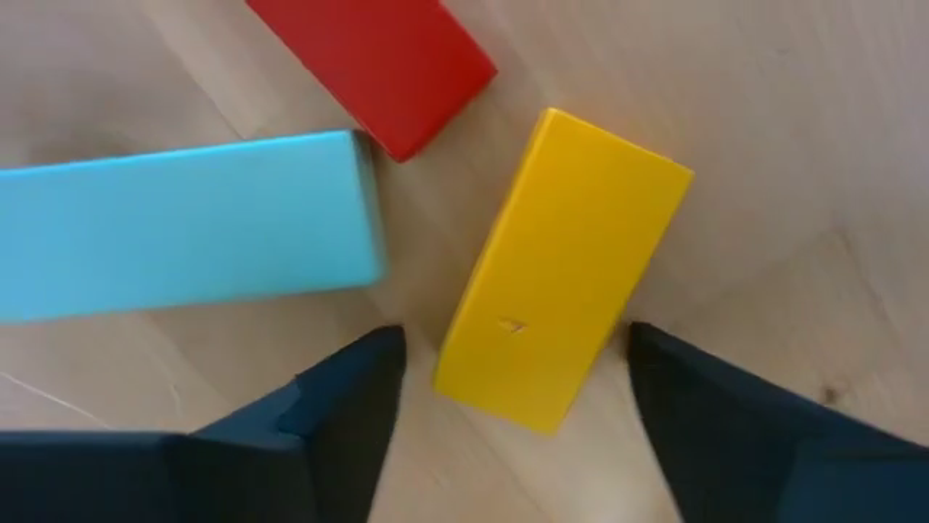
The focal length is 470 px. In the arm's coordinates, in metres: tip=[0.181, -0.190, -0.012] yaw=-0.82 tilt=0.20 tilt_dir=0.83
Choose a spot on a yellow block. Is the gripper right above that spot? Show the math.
Yellow block: at (565, 269)
Where the gripper would land: (512, 347)
Offset right in the picture ≈ 0.009 m
Offset up in the picture ≈ 0.020 m
Picture right, in the arm's axes = (cos(yaw), sin(yaw)) = (cos(-0.82), sin(-0.82)) = (0.682, -0.731)
Picture up, in the arm's axes = (-sin(yaw), cos(yaw)) = (0.731, 0.682)
Move = offset right × picture right + offset up × picture up = 0.009 × (0.682, -0.731) + 0.020 × (0.731, 0.682) = (0.021, 0.007) m
Goal = tip + move = (0.181, -0.190) + (0.021, 0.007) = (0.202, -0.183) m
Distance to move = √(0.021² + 0.007²) = 0.022 m
Lined up (within 0.02 m)? 0.022 ≥ 0.02, so no
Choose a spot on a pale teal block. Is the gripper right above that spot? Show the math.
Pale teal block: at (173, 225)
Where the gripper would land: (512, 347)
Offset right in the picture ≈ -0.070 m
Offset up in the picture ≈ 0.029 m
Picture right, in the arm's axes = (cos(yaw), sin(yaw)) = (cos(-0.82), sin(-0.82)) = (0.682, -0.731)
Picture up, in the arm's axes = (-sin(yaw), cos(yaw)) = (0.731, 0.682)
Move = offset right × picture right + offset up × picture up = -0.070 × (0.682, -0.731) + 0.029 × (0.731, 0.682) = (-0.027, 0.071) m
Goal = tip + move = (0.181, -0.190) + (-0.027, 0.071) = (0.154, -0.119) m
Distance to move = √((-0.027)² + 0.071²) = 0.076 m
Lined up (within 0.02 m)? 0.076 ≥ 0.02, so no
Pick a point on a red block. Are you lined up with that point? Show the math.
Red block: at (376, 58)
Where the gripper would land: (512, 347)
Offset right in the picture ≈ -0.027 m
Offset up in the picture ≈ 0.059 m
Picture right, in the arm's axes = (cos(yaw), sin(yaw)) = (cos(-0.82), sin(-0.82)) = (0.682, -0.731)
Picture up, in the arm's axes = (-sin(yaw), cos(yaw)) = (0.731, 0.682)
Move = offset right × picture right + offset up × picture up = -0.027 × (0.682, -0.731) + 0.059 × (0.731, 0.682) = (0.025, 0.060) m
Goal = tip + move = (0.181, -0.190) + (0.025, 0.060) = (0.206, -0.130) m
Distance to move = √(0.025² + 0.060²) = 0.065 m
Lined up (within 0.02 m)? 0.065 ≥ 0.02, so no
